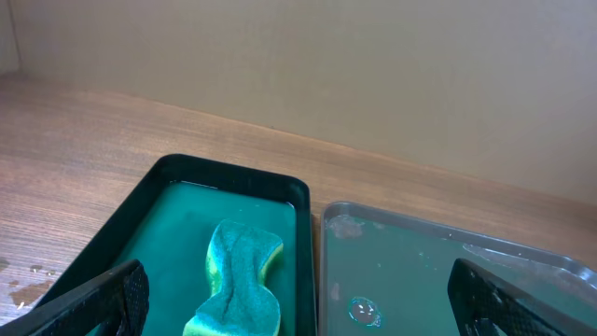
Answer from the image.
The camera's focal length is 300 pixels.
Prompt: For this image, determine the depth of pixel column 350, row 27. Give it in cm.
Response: Roughly 51.2 cm.

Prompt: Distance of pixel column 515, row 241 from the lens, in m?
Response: Roughly 0.477 m.

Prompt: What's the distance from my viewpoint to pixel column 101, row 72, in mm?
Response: Roughly 566 mm.

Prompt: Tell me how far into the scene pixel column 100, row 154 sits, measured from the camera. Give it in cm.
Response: Roughly 41.4 cm.

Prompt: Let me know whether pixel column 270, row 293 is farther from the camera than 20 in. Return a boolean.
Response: False

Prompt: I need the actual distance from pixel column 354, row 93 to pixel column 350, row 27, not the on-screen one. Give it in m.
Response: Roughly 0.115 m.

